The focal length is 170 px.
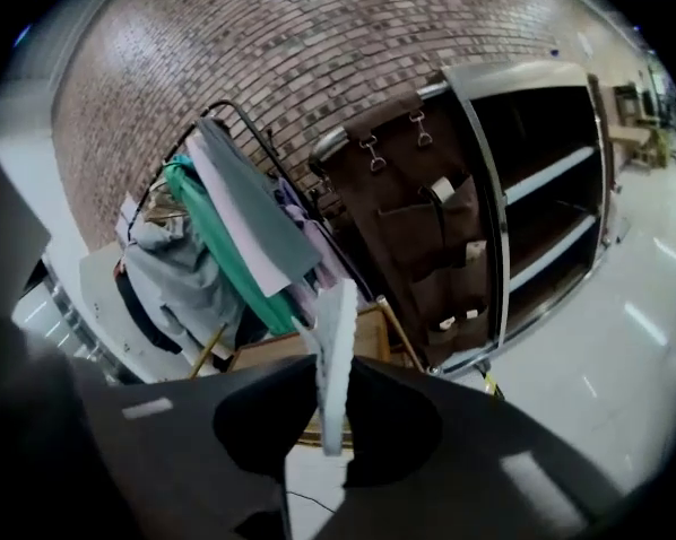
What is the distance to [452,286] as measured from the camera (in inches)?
15.55

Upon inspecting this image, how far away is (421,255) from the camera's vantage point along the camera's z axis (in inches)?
14.20

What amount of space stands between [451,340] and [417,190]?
1.943ft

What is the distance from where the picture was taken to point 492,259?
1.147 feet

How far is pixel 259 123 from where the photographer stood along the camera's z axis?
597 millimetres

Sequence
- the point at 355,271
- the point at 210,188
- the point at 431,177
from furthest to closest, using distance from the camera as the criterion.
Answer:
the point at 355,271 → the point at 210,188 → the point at 431,177

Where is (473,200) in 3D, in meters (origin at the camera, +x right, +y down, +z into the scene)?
(0.256, -0.132, 0.262)

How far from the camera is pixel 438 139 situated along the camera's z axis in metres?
0.25

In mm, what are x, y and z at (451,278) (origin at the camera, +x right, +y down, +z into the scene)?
(283, 21, 380)

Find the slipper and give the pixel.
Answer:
[336, 341]

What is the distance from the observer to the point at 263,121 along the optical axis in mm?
594

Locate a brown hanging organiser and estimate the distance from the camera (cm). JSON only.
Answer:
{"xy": [416, 210], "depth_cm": 27.9}

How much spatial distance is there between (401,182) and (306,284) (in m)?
0.45

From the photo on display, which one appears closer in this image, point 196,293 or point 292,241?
point 292,241

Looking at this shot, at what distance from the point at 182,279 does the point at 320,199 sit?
29.50 inches

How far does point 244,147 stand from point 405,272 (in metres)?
0.88

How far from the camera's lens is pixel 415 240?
332 millimetres

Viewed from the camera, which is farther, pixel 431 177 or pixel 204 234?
pixel 204 234

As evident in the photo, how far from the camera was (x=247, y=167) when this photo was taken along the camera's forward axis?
33.5cm
